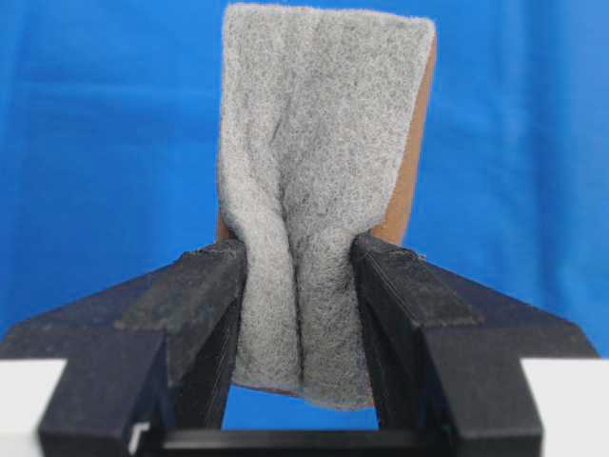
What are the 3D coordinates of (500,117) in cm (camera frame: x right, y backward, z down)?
(10.9, -31.9, -5.6)

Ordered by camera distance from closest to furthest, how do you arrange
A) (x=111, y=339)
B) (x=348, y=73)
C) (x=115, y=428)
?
(x=115, y=428), (x=111, y=339), (x=348, y=73)

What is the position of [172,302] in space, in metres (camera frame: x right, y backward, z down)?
(-0.021, -0.103, 0.013)

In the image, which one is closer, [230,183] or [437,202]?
[230,183]

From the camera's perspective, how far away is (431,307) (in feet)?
0.34

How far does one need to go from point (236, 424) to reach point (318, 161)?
0.18m

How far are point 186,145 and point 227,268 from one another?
0.20 m

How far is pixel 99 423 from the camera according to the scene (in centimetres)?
7.1

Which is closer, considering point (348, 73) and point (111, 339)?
point (111, 339)

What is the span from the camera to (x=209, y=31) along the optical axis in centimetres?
33.4

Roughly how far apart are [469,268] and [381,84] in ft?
0.58

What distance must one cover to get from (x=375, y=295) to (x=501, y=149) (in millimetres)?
218

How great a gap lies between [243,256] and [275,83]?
0.147 feet

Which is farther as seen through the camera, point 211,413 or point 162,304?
point 211,413

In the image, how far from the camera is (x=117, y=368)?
8.2 cm

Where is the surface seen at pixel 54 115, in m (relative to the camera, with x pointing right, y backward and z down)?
(-0.129, -0.325, -0.059)

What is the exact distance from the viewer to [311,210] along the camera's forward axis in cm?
15.5

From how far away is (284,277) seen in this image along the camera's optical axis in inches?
6.07

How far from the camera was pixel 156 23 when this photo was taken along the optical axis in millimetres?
336

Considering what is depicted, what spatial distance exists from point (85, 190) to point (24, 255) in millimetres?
45

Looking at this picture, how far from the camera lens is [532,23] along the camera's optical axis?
328mm

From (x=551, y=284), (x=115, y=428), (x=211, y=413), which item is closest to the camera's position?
(x=115, y=428)

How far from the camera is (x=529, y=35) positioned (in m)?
0.33
